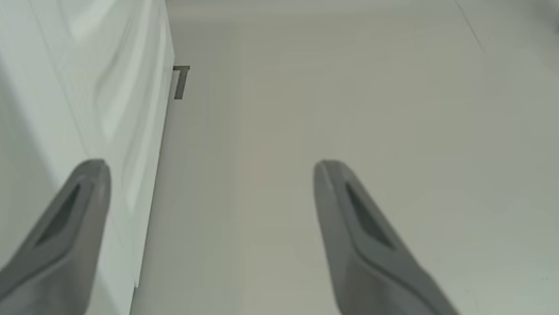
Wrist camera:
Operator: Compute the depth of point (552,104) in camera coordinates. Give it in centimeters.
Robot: roughly 70.3 cm
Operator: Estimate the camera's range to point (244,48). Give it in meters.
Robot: roughly 0.835 m
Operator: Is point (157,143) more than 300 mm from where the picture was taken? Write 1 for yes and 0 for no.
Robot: 1
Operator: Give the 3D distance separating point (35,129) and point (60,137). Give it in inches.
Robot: roughly 1.3 in
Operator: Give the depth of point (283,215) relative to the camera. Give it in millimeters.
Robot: roughly 569 mm
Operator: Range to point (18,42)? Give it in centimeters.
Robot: roughly 26.2 cm
